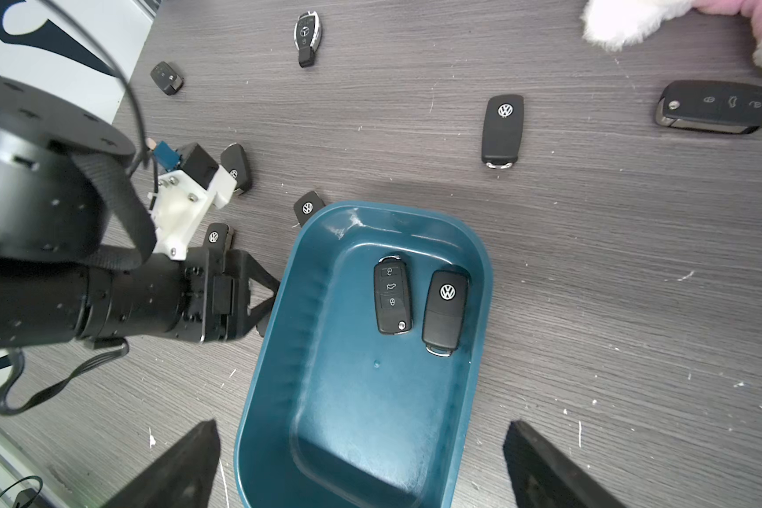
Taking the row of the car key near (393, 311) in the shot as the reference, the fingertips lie below it.
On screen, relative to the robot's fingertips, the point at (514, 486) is lower.
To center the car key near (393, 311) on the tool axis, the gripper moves 0.019 meters to the right and 0.065 meters down.
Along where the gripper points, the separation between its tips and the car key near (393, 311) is 0.159 meters.
